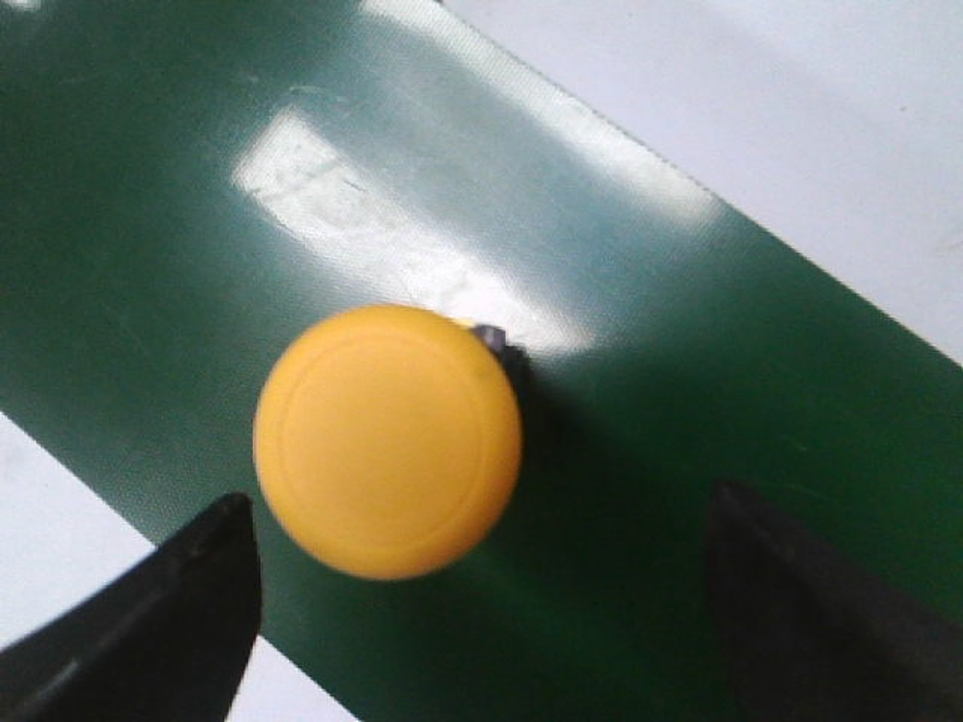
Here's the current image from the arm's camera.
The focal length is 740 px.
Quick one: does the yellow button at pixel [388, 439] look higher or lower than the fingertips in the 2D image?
higher
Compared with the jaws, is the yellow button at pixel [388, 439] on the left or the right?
left
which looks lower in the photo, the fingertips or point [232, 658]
point [232, 658]
